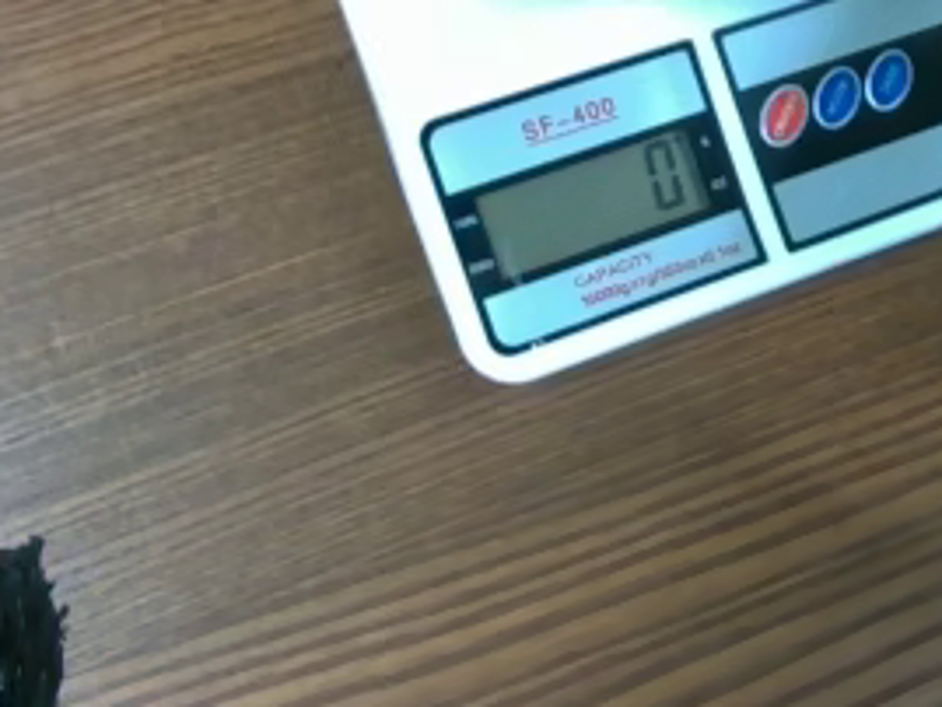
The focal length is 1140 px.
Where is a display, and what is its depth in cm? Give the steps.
Pixel: (597, 201)
Endpoints: (492, 242), (694, 163)
Apparent size = sqrt((694 - 492)^2 + (242 - 163)^2) = 217 px
Actual size ≈ 5.0 cm
Distance = focal length * actual size / apparent size = 1140 * 5.0 / 217 = 26.3 cm
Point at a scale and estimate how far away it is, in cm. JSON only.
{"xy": [705, 110], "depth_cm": 26.7}
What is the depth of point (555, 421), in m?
0.268
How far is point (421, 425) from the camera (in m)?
0.263
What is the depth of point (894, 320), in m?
0.287
